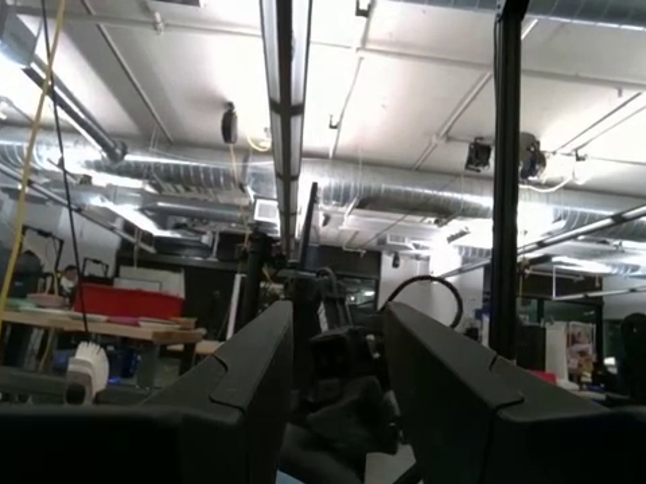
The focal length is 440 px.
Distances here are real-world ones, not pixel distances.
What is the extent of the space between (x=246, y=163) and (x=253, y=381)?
4.185 m

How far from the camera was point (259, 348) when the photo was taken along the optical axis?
77 mm

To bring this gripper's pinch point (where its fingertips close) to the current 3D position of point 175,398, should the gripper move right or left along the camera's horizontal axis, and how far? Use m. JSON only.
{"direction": "left", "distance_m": 0.026}

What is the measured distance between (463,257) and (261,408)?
17.699ft

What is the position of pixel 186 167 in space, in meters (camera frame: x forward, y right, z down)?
(4.138, -1.315, -0.717)

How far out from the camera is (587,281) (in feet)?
17.783

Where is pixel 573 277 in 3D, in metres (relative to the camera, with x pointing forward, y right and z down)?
(5.419, 3.062, 0.437)

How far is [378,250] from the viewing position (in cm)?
548.5

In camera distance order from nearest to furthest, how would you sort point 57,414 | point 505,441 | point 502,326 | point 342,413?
point 57,414 < point 505,441 < point 342,413 < point 502,326

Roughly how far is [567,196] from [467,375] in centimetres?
473.7

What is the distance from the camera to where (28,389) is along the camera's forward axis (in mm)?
1268

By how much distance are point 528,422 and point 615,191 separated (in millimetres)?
5048

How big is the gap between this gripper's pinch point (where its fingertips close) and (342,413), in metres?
0.278

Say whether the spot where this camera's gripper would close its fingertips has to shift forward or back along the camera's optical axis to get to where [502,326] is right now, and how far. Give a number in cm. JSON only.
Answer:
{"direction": "forward", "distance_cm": 62.3}

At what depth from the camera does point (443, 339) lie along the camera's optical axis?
0.273ft

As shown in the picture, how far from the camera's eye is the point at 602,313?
17.576ft

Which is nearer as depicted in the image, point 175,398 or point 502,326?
point 175,398

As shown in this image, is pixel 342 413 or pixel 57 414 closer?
pixel 57 414

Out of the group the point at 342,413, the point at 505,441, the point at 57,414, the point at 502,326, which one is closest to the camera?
the point at 57,414

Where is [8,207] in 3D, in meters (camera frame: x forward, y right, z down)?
(5.026, -3.768, -0.412)

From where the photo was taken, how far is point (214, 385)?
63 millimetres

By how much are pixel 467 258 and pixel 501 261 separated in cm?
463.8

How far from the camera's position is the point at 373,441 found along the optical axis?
366mm

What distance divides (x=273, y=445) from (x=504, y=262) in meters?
0.748

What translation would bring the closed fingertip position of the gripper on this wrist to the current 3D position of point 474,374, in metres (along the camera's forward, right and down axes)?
(-0.041, 0.018, 0.000)

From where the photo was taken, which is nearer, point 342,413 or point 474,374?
point 474,374

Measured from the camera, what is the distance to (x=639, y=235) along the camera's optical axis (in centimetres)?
440.2
